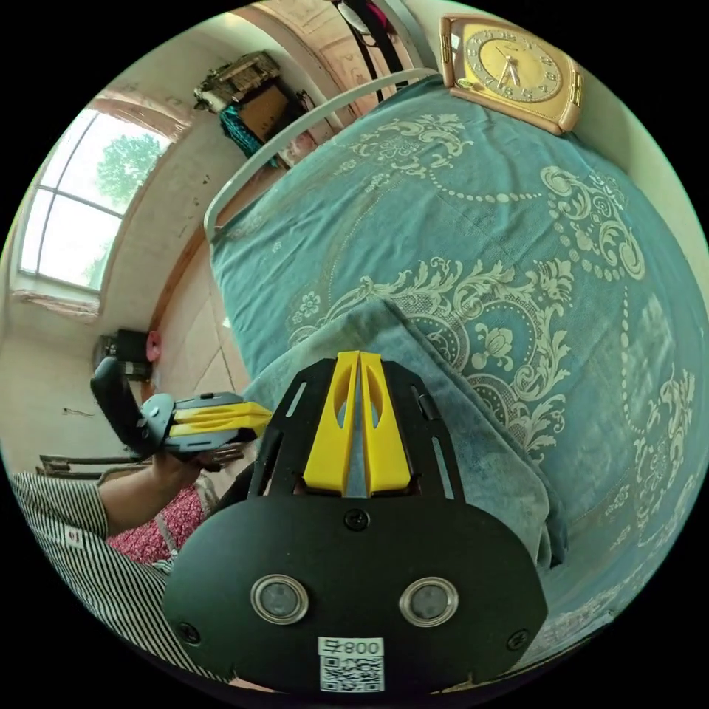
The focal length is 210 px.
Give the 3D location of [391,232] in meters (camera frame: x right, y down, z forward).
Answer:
(0.060, -0.201, 0.290)

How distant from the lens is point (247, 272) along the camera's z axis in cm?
41.7

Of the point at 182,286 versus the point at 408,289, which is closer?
the point at 408,289

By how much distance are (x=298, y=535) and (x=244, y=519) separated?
0.052ft

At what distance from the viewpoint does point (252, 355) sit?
14.82 inches

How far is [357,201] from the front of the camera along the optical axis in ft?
1.062

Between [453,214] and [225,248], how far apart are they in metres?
0.571

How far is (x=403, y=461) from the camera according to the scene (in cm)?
6.5

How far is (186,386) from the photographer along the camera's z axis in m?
1.754

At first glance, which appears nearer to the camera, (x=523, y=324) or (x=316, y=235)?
(x=523, y=324)

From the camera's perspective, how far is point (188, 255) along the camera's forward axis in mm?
2070

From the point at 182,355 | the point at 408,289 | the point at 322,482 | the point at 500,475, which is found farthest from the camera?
the point at 182,355

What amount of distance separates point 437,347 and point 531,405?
0.141 m

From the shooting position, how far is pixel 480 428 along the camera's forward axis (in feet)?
0.568

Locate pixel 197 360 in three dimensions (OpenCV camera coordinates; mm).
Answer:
(-1507, 8, 1667)

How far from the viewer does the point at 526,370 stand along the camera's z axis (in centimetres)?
19.9

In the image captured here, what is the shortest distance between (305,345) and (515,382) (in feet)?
0.848

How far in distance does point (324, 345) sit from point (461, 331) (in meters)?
0.169

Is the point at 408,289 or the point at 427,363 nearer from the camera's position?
the point at 427,363

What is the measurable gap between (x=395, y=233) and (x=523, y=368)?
264 millimetres

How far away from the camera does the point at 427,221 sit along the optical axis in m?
0.268

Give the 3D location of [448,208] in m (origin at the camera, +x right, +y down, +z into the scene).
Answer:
(0.149, -0.235, 0.254)

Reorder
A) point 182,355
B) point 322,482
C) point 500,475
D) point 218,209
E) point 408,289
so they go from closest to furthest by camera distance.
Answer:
1. point 322,482
2. point 500,475
3. point 408,289
4. point 218,209
5. point 182,355
